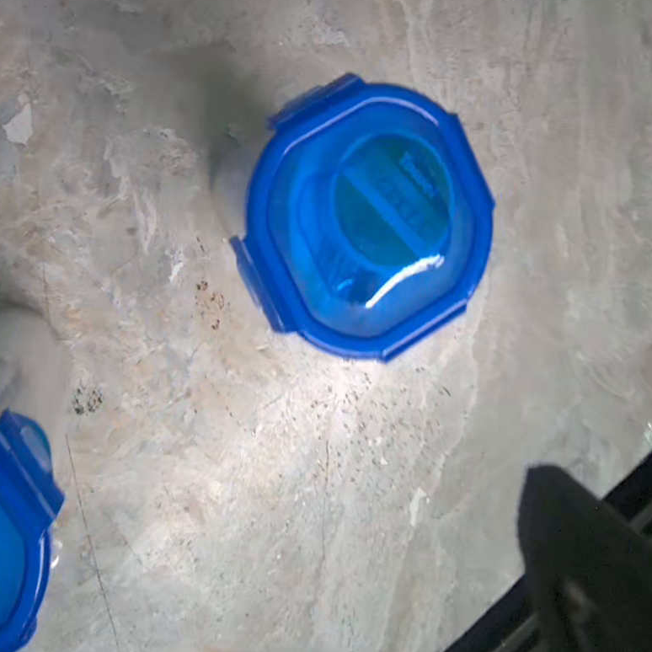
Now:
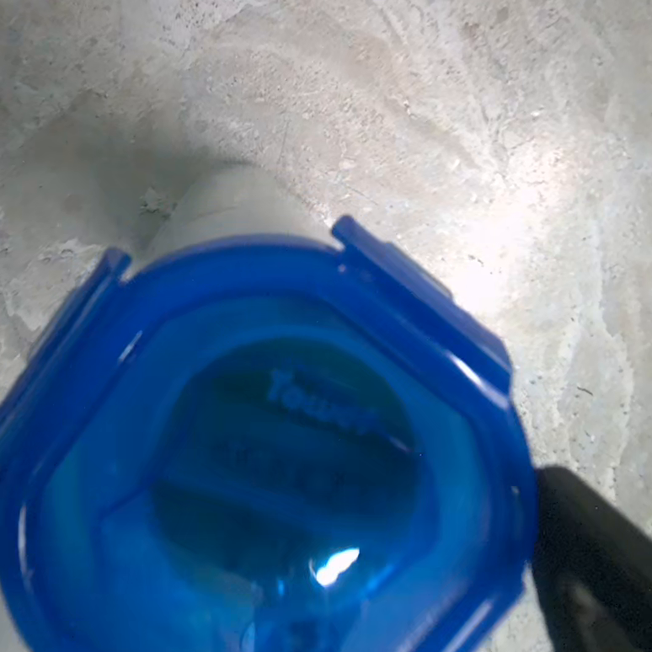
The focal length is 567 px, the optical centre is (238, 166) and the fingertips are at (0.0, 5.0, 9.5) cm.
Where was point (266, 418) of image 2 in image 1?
[395, 170]
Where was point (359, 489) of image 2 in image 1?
[421, 221]
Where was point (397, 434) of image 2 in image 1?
[444, 206]
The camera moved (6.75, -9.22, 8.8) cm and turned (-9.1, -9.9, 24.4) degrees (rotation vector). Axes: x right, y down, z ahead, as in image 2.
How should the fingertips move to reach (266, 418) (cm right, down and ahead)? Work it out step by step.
Same point in image 1: (395, 170)
Lens distortion: small
Without the rotation = (395, 170) rotated by (9.1, 9.9, -24.4) degrees = (475, -14)
Parallax in y = -14 - 418 = -432 px
Pixels from centre = -14 - 166 = -180 px
Depth = (focal length · move down - pixels from centre · move ahead) / parallax = (567 · (-9.22) - (-180) · 8.8) / (-432) = (-5227.74 - (-1584)) / (-432) = -3643.74 / (-432) = 8.4 cm
Right of the camera ≈ 0.4 cm
Down from the camera ≈ 3.5 cm
Offset = (right, down, depth) - fingertips = (0.4, 3.5, 8.4) - (0.0, 5.0, 9.5) = (0.4, -1.5, -1.1) cm
Between the fingers? no
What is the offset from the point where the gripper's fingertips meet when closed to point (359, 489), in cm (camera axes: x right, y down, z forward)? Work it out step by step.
Same point in image 1: (421, 221)
Lens distortion: small
Without the rotation = (421, 221) rotated by (9.1, 9.9, -24.4) degrees = (523, 25)
Parallax in y = 25 - 489 = -464 px
Pixels from centre = 25 - 166 = -141 px
Depth = (focal length · move down - pixels from centre · move ahead) / parallax = (567 · (-9.22) - (-141) · 8.8) / (-464) = (-5227.74 - (-1240.8)) / (-464) = -3986.94 / (-464) = 8.6 cm
Right of the camera ≈ 1.8 cm
Down from the camera ≈ 4.6 cm
Offset = (right, down, depth) - fingertips = (1.8, 4.6, 8.6) - (0.0, 5.0, 9.5) = (1.8, -0.4, -0.9) cm
Between the fingers? yes
